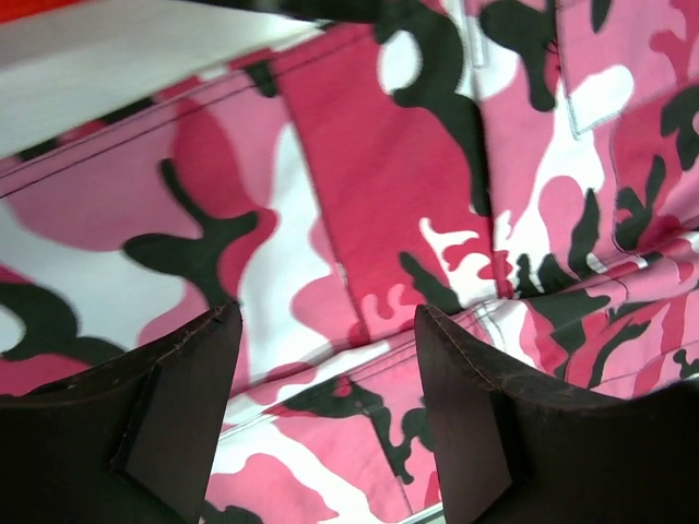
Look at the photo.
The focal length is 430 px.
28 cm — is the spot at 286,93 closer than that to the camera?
yes
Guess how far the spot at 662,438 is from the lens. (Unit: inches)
Roughly 1.5 in.
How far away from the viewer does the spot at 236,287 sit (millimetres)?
238 mm, roughly.
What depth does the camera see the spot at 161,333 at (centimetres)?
The camera is 23.6 cm from the spot at 161,333.
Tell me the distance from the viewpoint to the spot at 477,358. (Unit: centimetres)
9.4 cm from the camera.
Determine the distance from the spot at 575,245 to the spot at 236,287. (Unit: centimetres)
About 22.7 cm apart.
